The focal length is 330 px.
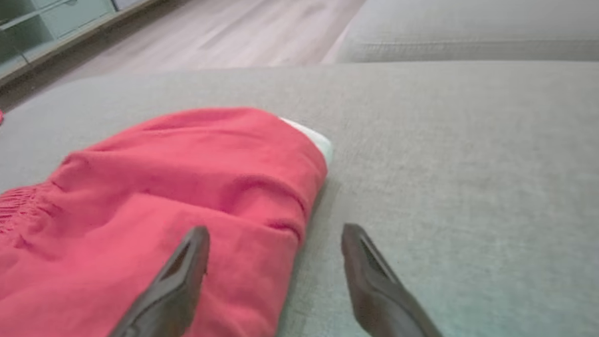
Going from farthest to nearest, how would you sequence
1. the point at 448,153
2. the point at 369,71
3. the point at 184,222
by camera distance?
the point at 369,71 > the point at 448,153 > the point at 184,222

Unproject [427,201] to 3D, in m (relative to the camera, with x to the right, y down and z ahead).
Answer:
(0.059, 0.016, 0.158)

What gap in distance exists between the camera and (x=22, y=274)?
113mm

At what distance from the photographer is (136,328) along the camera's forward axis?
0.209ft

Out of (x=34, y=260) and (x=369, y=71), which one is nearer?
(x=34, y=260)

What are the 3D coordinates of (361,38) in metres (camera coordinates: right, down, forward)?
(0.086, -0.181, 0.493)

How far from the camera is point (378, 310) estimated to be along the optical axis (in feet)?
0.254

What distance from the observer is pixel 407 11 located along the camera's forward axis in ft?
1.590

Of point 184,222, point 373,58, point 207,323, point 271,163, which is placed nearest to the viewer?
point 207,323

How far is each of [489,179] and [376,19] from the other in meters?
0.405

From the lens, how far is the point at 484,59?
1.368ft

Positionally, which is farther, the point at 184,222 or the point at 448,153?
the point at 448,153

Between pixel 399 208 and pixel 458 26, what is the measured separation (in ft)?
1.215

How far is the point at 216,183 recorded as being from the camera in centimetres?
12.9

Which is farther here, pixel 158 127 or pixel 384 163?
pixel 384 163

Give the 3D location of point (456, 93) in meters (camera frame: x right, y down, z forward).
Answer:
(0.105, -0.050, 0.237)

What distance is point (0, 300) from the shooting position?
0.310ft

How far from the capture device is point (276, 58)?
1414 millimetres

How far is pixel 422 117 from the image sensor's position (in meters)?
0.217

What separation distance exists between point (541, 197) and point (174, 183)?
0.159 meters

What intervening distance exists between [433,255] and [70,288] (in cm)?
13.4

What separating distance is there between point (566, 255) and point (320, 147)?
0.356ft

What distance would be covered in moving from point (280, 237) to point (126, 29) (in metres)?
2.743
